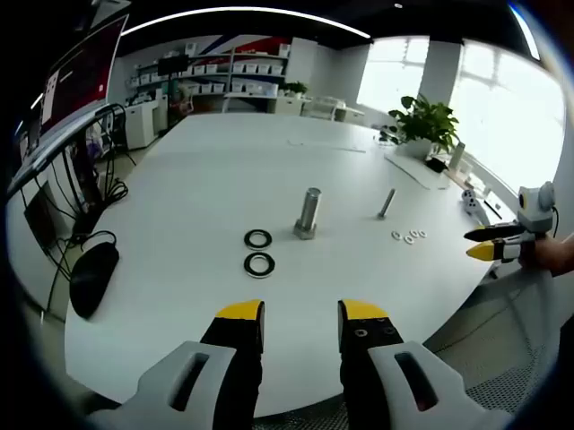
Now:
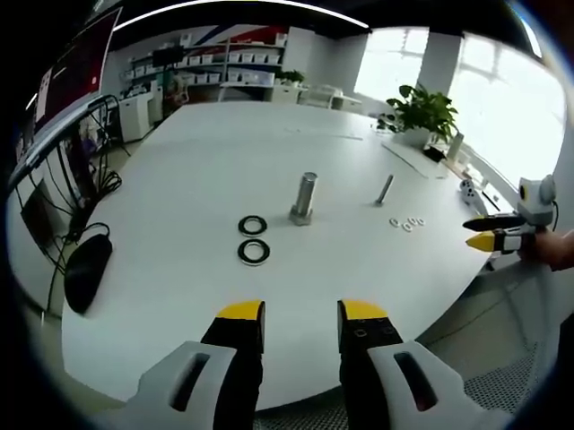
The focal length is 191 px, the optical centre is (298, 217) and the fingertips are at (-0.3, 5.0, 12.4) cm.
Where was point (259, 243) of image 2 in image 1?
[264, 256]
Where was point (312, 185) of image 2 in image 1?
[316, 201]
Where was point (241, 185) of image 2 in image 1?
[246, 199]
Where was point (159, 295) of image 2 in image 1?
[164, 304]
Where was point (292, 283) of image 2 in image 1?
[296, 295]
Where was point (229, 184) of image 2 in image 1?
[234, 197]
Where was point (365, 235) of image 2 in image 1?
[367, 248]
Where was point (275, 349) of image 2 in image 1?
[278, 357]
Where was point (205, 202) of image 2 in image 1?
[211, 214]
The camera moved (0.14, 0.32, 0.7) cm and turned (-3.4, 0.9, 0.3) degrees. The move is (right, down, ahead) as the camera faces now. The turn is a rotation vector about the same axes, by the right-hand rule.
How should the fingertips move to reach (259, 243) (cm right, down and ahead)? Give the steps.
In image 1: (264, 256)
Lens distortion: small
Corrected for the turn = (264, 256) rotated by (3.4, -0.9, -0.3) degrees = (261, 245)
Shift in x = 261 − 259 = 2 px, too small to triangulate
Estimated depth ≈ 21.6 cm
Right of the camera = (x − centre x) × depth / focal length = (259 − 298) × 21.6 / 191 = -4.4 cm
Down from the camera = (y − centre y) × depth / focal length = (243 − 217) × 21.6 / 191 = 2.9 cm
Offset = (right, down, depth) − fingertips = (-4.4, 2.9, 21.6) − (-0.3, 5.0, 12.4) = (-4.1, -2.1, 9.2) cm
Would the fingertips close on that exact spot? no
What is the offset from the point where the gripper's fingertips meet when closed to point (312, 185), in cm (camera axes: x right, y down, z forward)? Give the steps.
In image 1: (316, 201)
Lens distortion: small
Corrected for the turn = (316, 201) rotated by (3.4, -0.9, -0.3) degrees = (313, 189)
Shift in y = 189 − 185 = 4 px, too small to triangulate
Estimated depth ≈ 21.5 cm
Right of the camera = (x − centre x) × depth / focal length = (312 − 298) × 21.5 / 191 = 1.6 cm
Down from the camera = (y − centre y) × depth / focal length = (185 − 217) × 21.5 / 191 = -3.6 cm
Offset = (right, down, depth) − fingertips = (1.6, -3.6, 21.5) − (-0.3, 5.0, 12.4) = (1.9, -8.6, 9.1) cm
Would the fingertips close on that exact spot? no
